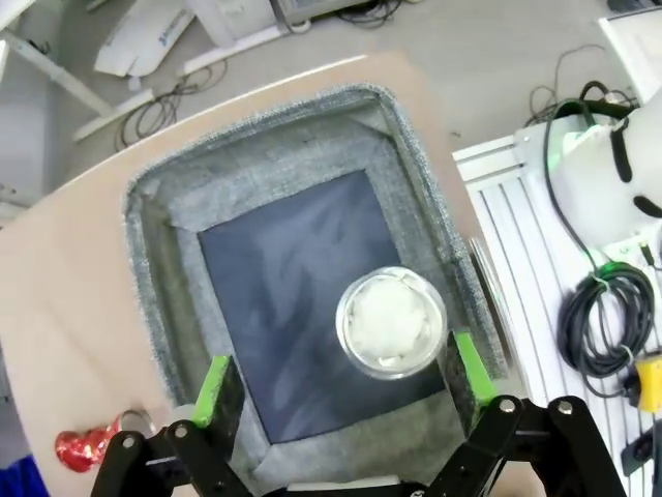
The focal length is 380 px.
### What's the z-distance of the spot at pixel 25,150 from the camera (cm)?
136.5 centimetres.

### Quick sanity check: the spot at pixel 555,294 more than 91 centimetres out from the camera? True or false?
False.

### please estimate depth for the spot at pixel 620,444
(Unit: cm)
38.0 centimetres.

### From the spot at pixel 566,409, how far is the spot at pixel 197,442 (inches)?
4.1 inches.

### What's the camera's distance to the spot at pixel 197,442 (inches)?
3.6 inches.

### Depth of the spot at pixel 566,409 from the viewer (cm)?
8.5 centimetres.

